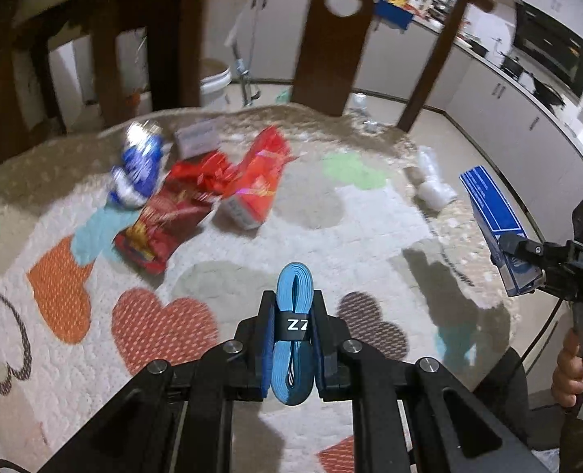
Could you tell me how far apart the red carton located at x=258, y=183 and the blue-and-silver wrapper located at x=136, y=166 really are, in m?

0.132 meters

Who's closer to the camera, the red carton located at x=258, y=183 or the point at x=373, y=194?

the red carton located at x=258, y=183

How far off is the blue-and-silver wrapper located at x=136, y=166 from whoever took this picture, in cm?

21.5 centimeters

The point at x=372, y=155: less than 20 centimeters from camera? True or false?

false

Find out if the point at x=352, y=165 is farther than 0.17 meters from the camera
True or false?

true

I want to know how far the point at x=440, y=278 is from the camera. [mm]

244 millimeters

